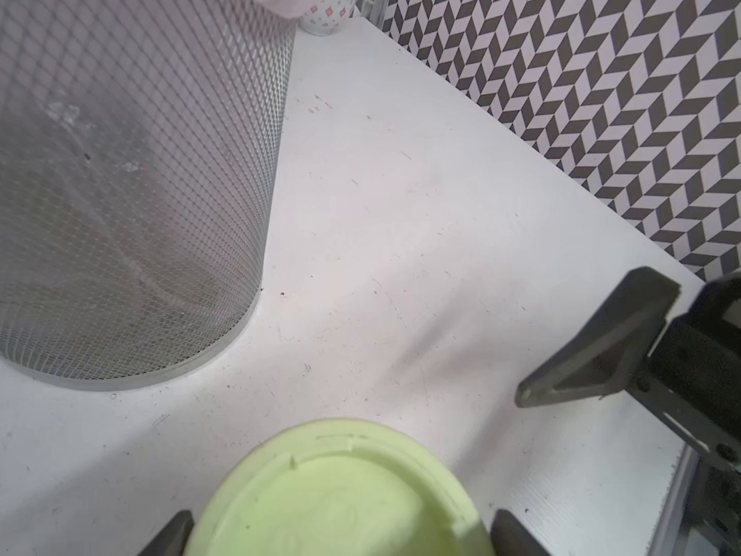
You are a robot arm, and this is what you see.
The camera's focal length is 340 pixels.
<question>Robot, how far are your fingertips from the pale green lid? Reply in plain English.</question>
<answer>Distance from the fingertips to the pale green lid: 0.8 cm.</answer>
